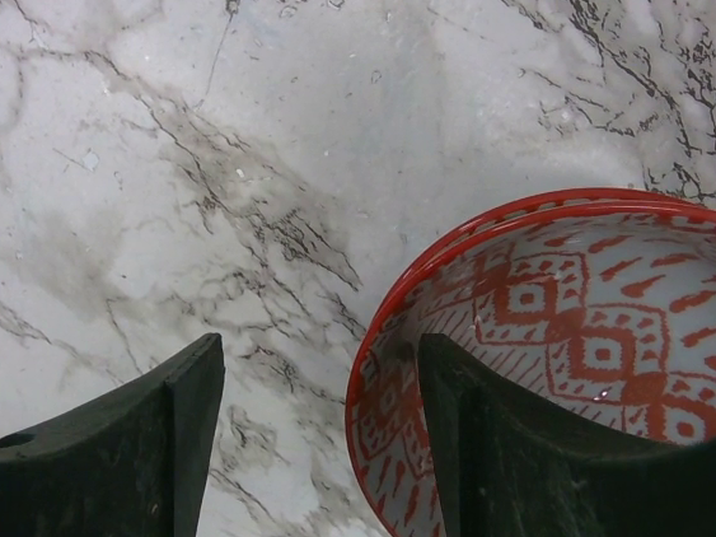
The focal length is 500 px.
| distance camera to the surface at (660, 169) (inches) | 6.5 |
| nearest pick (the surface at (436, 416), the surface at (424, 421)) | surface at (436, 416) |
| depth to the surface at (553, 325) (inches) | 6.2 |
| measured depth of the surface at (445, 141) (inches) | 6.8 |
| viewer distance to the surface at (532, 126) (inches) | 6.6 |
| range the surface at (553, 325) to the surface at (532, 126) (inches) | 2.6 |
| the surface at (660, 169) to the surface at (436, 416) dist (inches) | 4.4 |
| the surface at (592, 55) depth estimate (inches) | 6.3 |
